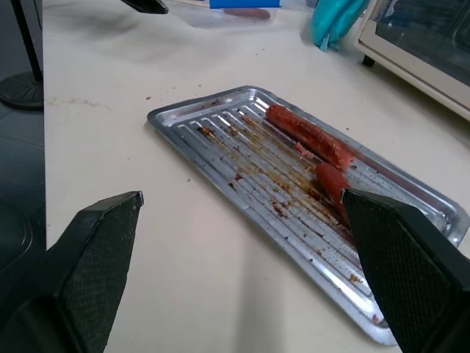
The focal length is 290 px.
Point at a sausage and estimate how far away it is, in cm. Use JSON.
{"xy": [332, 148], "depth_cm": 24.4}
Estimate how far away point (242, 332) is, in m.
0.141
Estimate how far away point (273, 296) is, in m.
0.157
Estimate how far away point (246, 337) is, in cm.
14.0
